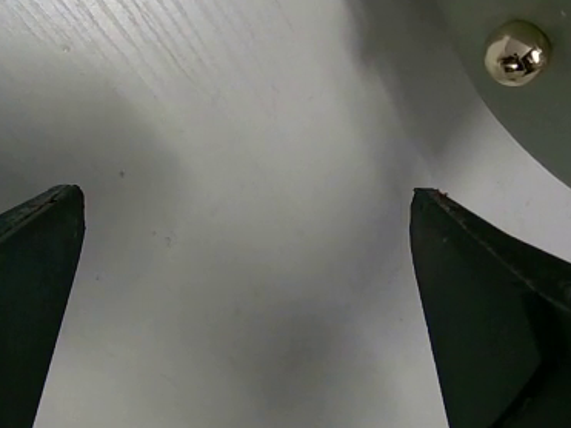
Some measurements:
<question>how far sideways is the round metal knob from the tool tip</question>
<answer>9.3 cm right, more or less.</answer>
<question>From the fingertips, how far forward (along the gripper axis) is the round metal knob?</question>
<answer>Approx. 7.4 cm.</answer>
